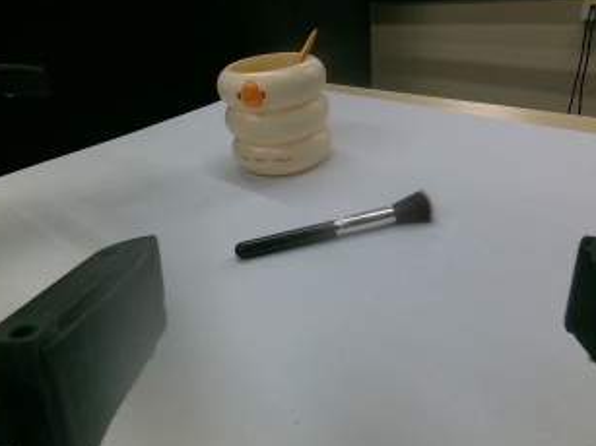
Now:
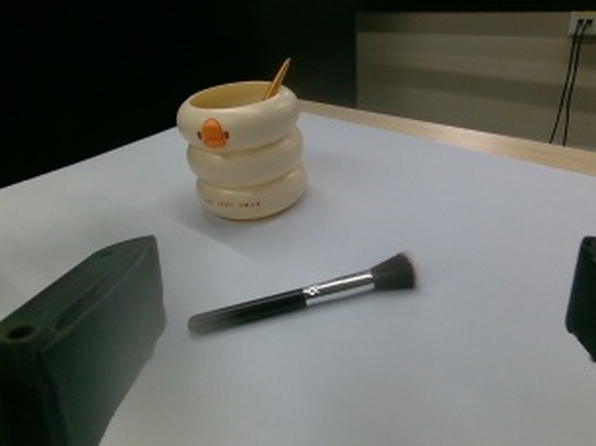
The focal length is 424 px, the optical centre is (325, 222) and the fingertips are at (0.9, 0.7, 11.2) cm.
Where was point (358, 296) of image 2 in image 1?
[381, 228]
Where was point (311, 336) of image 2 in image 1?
[338, 263]
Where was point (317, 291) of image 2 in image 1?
[346, 223]
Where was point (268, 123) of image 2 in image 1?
[299, 85]
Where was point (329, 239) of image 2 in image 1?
[354, 187]
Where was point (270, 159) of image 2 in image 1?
[301, 119]
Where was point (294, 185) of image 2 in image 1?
[320, 144]
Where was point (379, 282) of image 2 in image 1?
[400, 215]
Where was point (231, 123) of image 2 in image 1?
[267, 84]
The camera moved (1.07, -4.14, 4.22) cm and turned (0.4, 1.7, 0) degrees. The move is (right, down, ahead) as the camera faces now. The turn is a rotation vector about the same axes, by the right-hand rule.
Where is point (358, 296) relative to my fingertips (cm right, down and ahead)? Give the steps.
In image 1: (381, 228)
Lens distortion: small
Without the rotation = (381, 228) rotated by (-0.4, -1.7, 0) degrees = (368, 231)
Shift in y = 231 − 296 = -65 px
Pixels from centre = 231 − 222 = 9 px
Depth = (focal length × move down − pixels from centre × move ahead) / shift = (424 × (-4.14) − 9 × 4.22) / (-65) = (-1755.36 − 37.98) / (-65) = -1793.34 / (-65) = 27.6 cm
Right of the camera = (x − centre x) × depth / focal length = (358 − 325) × 27.6 / 424 = 2.1 cm
Down from the camera = (y − centre y) × depth / focal length = (296 − 222) × 27.6 / 424 = 4.8 cm
Offset = (right, down, depth) − fingertips = (2.1, 4.8, 27.6) − (0.9, 0.7, 11.2) = (1.2, 4.1, 16.4) cm
Is that point where the fingertips would close? no
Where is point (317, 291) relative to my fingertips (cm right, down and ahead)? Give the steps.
In image 1: (346, 223)
Lens distortion: small
Without the rotation = (346, 223) rotated by (-0.4, -1.7, 0) degrees = (333, 226)
Shift in y = 226 − 291 = -65 px
Pixels from centre = 226 − 222 = 4 px
Depth = (focal length × move down − pixels from centre × move ahead) / shift = (424 × (-4.14) − 4 × 4.22) / (-65) = (-1755.36 − 16.88) / (-65) = -1772.24 / (-65) = 27.3 cm
Right of the camera = (x − centre x) × depth / focal length = (317 − 325) × 27.3 / 424 = -0.5 cm
Down from the camera = (y − centre y) × depth / focal length = (291 − 222) × 27.3 / 424 = 4.4 cm
Offset = (right, down, depth) − fingertips = (-0.5, 4.4, 27.3) − (0.9, 0.7, 11.2) = (-1.4, 3.7, 16.1) cm
Is that point where the fingertips would close? no
